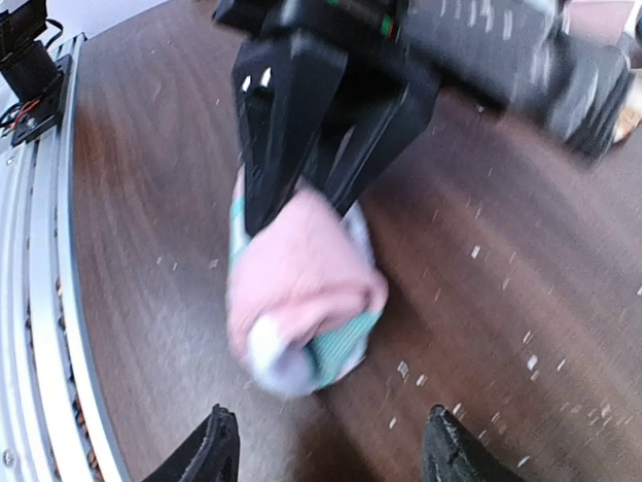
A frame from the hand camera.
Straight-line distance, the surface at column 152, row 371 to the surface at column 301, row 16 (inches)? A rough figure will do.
The surface at column 301, row 16 lies at a distance from the surface at column 152, row 371 of about 6 in.

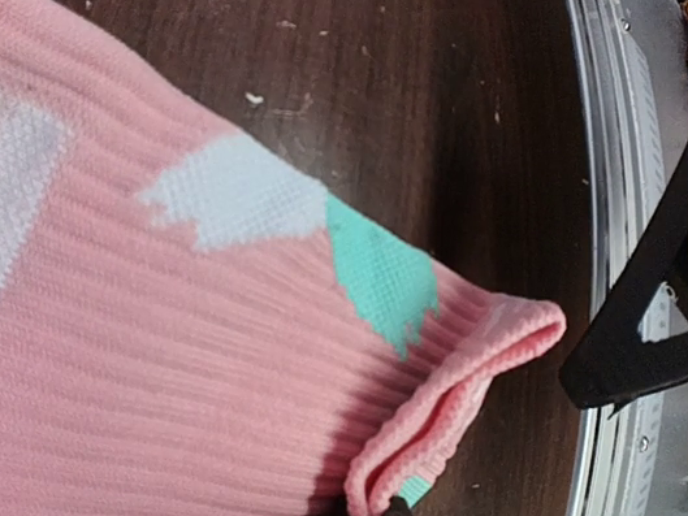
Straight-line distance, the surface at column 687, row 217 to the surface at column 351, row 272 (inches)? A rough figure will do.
The surface at column 351, row 272 lies at a distance from the surface at column 687, row 217 of about 3 in.

